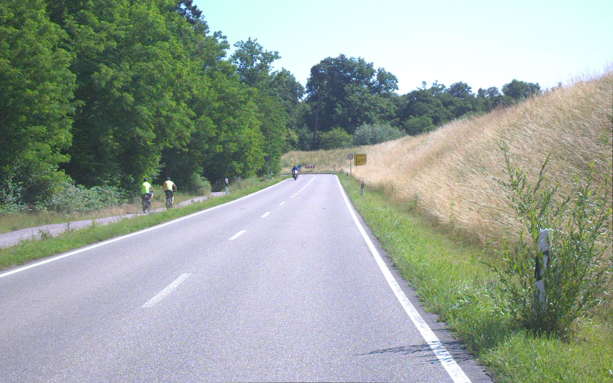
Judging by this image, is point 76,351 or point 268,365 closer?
point 268,365

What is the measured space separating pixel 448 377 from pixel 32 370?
317 centimetres

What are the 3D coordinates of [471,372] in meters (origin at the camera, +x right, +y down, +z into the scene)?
(1.28, 1.40, 8.35)

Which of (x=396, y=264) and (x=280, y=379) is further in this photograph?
(x=396, y=264)

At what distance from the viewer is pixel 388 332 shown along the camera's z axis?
34.4 feet

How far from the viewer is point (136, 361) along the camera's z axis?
8803 mm

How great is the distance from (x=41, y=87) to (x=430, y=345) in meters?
35.8

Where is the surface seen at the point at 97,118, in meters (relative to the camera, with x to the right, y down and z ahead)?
(-10.03, -3.34, 53.15)

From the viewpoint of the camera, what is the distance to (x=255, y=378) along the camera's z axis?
8.13 m

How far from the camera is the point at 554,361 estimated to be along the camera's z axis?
7854 mm

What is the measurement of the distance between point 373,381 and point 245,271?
8761mm

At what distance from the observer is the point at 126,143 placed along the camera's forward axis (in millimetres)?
52476

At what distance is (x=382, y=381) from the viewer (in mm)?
8014

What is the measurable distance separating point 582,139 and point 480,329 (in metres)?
15.2

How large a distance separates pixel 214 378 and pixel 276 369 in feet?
1.99

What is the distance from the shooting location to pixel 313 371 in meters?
8.37

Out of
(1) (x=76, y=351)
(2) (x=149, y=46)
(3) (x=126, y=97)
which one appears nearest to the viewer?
(1) (x=76, y=351)

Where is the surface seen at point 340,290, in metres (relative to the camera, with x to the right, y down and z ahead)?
(0.46, 1.32, 14.11)

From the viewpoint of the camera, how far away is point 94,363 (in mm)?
8755

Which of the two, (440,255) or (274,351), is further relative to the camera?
(440,255)

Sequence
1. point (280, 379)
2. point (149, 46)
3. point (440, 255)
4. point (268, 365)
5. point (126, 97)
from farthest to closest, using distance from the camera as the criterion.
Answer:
point (149, 46), point (126, 97), point (440, 255), point (268, 365), point (280, 379)

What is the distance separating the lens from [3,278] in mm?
15566

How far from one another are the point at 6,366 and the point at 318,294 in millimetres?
5624
